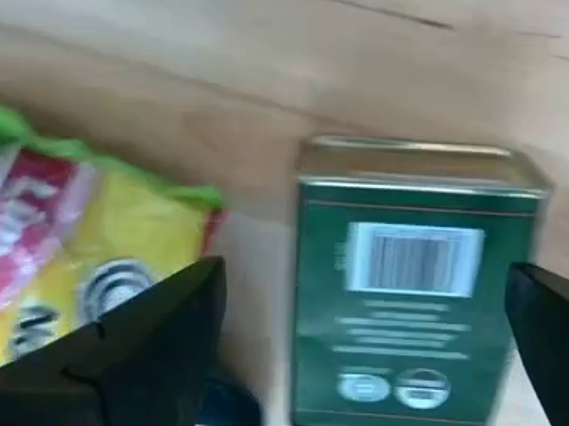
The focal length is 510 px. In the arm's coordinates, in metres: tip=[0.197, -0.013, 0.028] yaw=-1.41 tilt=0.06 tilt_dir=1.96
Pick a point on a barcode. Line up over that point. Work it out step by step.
Barcode: pixel (409, 260)
Spot straight below the gripper: (369, 249)
Gap right in the image ≈ 0.010 m
Gap up in the image ≈ -0.003 m
Image right, in the arm's axes = (cos(yaw), sin(yaw)) = (cos(-1.41), sin(-1.41)) = (0.160, -0.987)
Image up, in the arm's axes = (-sin(yaw), cos(yaw)) = (0.987, 0.160)
Move = gap right · image right + gap up · image up = 0.010 · (0.160, -0.987) + (-0.003) · (0.987, 0.160) = (-0.001, -0.010) m
Goal = tip + move = (0.197, -0.013) + (-0.001, -0.010) = (0.196, -0.023) m
Length of the move = √((-0.001)² + (-0.010)²) = 0.010 m
Already lined up (within 0.02 m)? 0.010 < 0.02, so yes
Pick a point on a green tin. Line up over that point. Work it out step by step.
Green tin: pixel (417, 209)
Spot straight below the gripper: (369, 249)
Gap right in the image ≈ 0.010 m
Gap up in the image ≈ 0.012 m
Image right, in the arm's axes = (cos(yaw), sin(yaw)) = (cos(-1.41), sin(-1.41)) = (0.160, -0.987)
Image up, in the arm's axes = (-sin(yaw), cos(yaw)) = (0.987, 0.160)
Move = gap right · image right + gap up · image up = 0.010 · (0.160, -0.987) + 0.012 · (0.987, 0.160) = (0.013, -0.008) m
Goal = tip + move = (0.197, -0.013) + (0.013, -0.008) = (0.210, -0.021) m
Length of the move = √(0.013² + (-0.008)²) = 0.015 m
Already lined up (within 0.02 m)? 0.015 < 0.02, so yes
